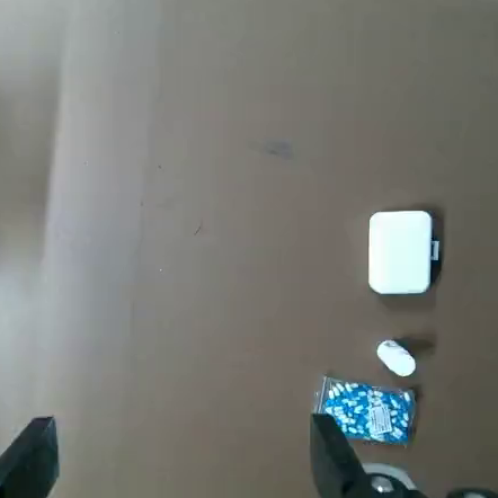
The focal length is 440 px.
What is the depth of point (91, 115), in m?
0.585
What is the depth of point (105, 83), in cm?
57.9
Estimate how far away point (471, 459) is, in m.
0.635
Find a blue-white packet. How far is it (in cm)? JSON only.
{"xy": [373, 414], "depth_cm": 61.7}
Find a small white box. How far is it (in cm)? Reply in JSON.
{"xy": [401, 236], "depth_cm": 56.3}
